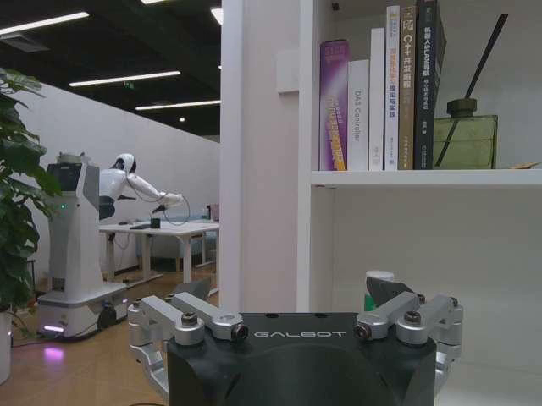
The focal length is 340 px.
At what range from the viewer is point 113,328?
8.262ft

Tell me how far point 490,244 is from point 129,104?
24.036 ft

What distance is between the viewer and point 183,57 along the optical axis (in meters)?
5.550

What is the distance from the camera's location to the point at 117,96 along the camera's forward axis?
269.89 inches

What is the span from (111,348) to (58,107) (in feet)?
8.732

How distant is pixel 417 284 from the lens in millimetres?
635

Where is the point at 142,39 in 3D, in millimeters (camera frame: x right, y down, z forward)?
(-1927, -2539, 4986)

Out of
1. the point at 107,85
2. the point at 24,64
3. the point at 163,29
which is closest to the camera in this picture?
the point at 163,29

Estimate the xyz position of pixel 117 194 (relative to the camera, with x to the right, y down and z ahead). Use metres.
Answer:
(-1.247, -0.107, 2.697)

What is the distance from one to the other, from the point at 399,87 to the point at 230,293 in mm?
535

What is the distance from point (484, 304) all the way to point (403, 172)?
0.362 m

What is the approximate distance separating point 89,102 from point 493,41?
419.2 cm

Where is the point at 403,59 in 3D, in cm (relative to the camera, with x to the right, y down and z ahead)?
(18.7, -20.8, 46.4)

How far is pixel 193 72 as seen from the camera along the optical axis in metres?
6.130

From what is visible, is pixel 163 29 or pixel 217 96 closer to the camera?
pixel 163 29

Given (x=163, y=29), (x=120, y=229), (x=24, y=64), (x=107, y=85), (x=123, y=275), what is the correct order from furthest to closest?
(x=107, y=85)
(x=24, y=64)
(x=163, y=29)
(x=123, y=275)
(x=120, y=229)

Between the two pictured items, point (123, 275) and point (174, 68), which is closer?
point (123, 275)

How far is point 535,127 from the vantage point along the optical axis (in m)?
0.572

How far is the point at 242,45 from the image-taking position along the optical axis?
2.415 ft

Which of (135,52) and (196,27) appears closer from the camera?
(196,27)

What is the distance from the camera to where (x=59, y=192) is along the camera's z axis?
2.008 metres

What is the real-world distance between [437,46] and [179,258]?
4.140 metres

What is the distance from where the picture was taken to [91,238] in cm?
241.2
